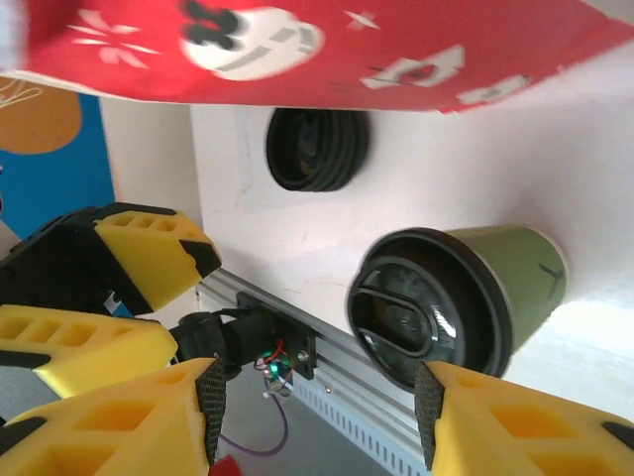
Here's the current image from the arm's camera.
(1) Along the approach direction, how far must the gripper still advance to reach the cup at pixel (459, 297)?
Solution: roughly 67 millimeters
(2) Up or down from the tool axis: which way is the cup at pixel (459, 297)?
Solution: down
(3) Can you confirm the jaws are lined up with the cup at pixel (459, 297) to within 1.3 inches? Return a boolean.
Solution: false
